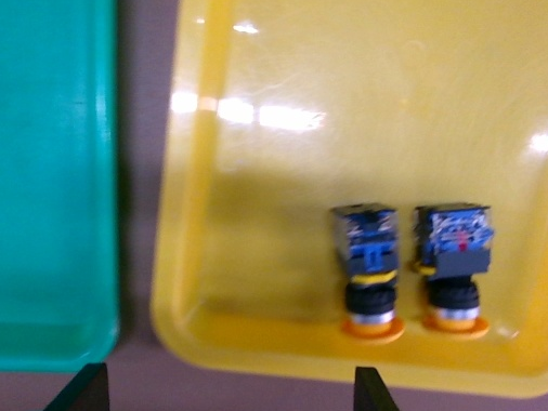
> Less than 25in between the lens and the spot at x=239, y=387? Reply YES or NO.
YES.
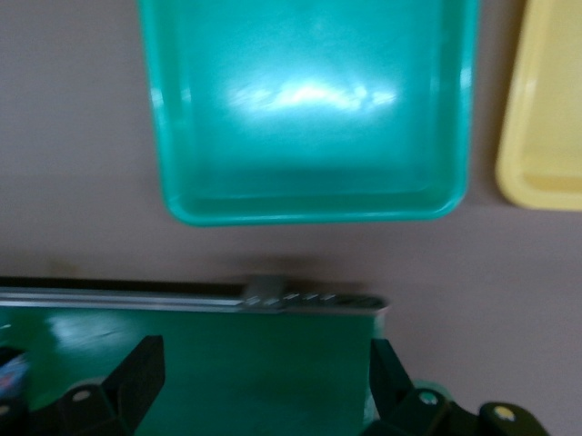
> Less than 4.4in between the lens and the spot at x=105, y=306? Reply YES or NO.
NO.
